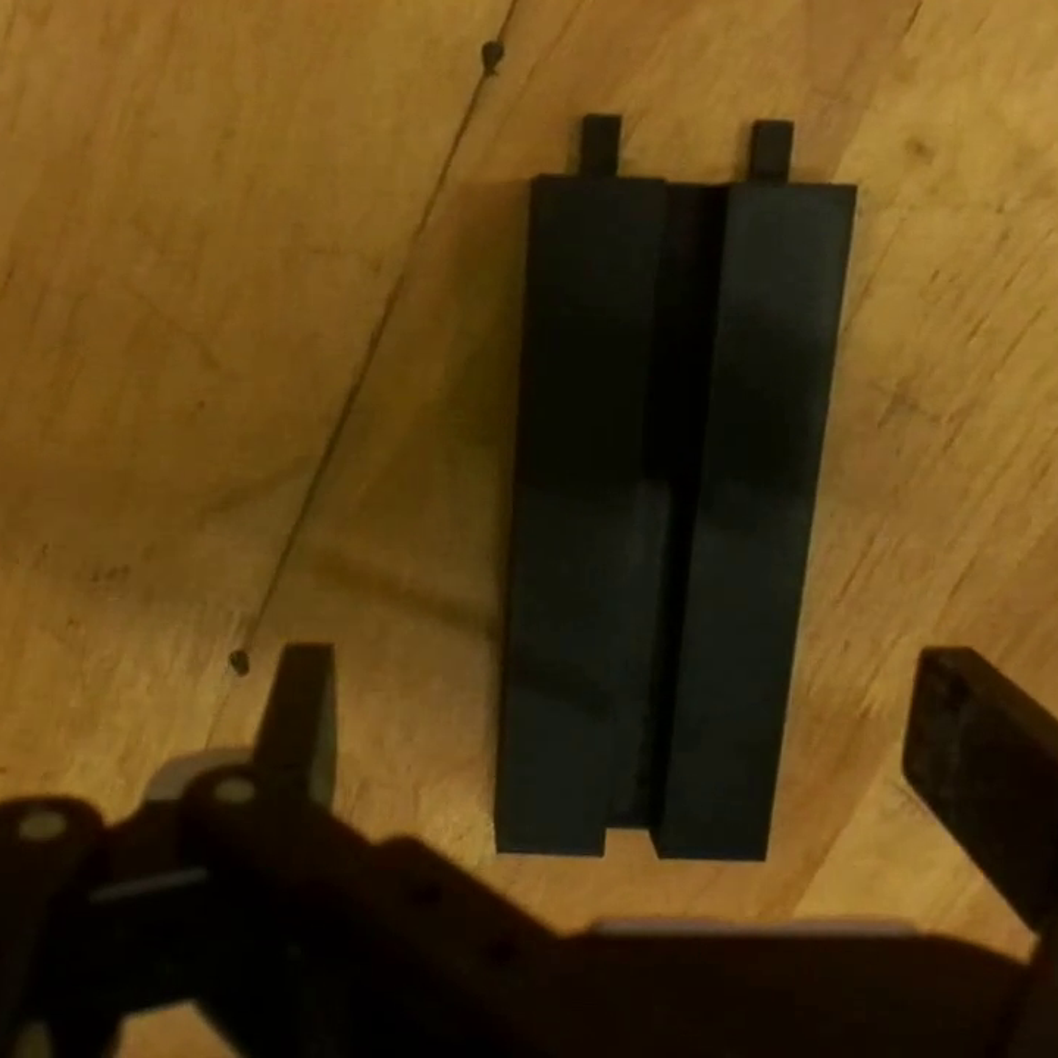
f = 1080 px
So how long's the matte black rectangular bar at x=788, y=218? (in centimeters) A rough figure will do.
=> approximately 15 cm
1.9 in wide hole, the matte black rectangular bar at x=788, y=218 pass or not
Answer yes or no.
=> yes
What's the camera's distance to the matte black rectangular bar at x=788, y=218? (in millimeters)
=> approximately 219 mm
